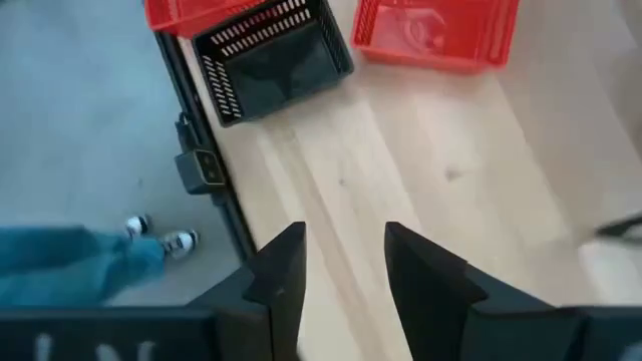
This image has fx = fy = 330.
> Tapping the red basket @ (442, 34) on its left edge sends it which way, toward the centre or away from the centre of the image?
away from the centre
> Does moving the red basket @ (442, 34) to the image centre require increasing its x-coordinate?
no
